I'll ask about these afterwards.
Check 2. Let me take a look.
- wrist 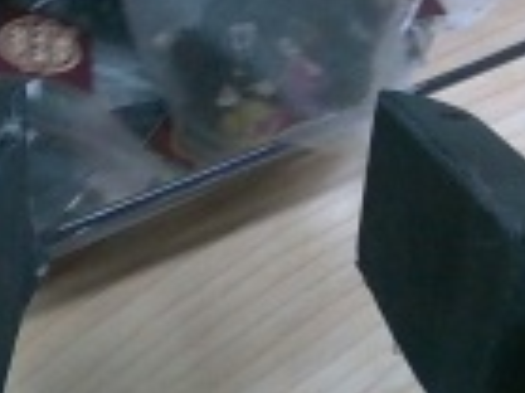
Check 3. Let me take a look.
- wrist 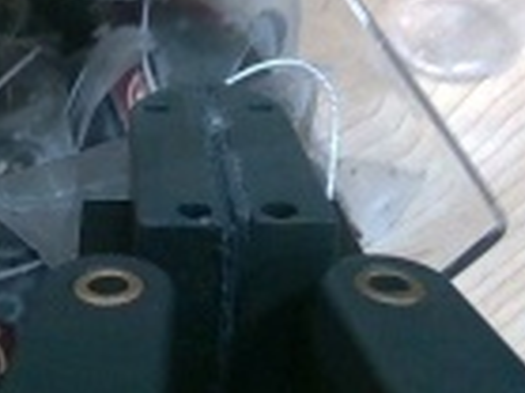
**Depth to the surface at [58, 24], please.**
17.1cm

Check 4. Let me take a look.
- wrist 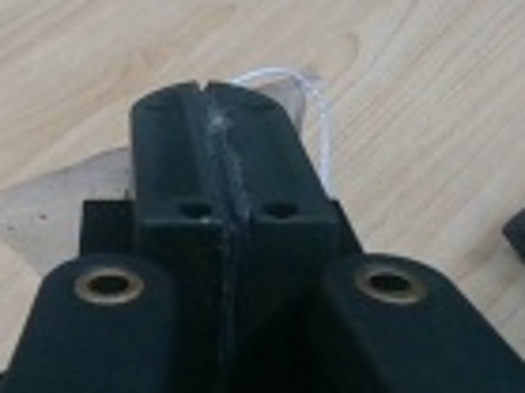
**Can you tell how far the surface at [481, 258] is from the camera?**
32.9cm

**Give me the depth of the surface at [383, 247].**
32.8cm

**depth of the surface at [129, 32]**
40.3cm

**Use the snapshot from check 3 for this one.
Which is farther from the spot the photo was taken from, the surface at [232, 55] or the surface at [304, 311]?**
The surface at [232, 55]

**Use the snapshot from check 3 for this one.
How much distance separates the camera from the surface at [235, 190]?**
9.1cm

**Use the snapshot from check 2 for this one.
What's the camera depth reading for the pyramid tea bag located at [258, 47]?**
14.7cm

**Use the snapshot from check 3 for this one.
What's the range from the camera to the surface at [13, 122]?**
15.1cm

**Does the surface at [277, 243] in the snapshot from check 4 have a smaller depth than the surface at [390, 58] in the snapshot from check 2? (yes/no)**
Yes

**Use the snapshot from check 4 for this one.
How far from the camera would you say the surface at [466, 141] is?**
37.1cm

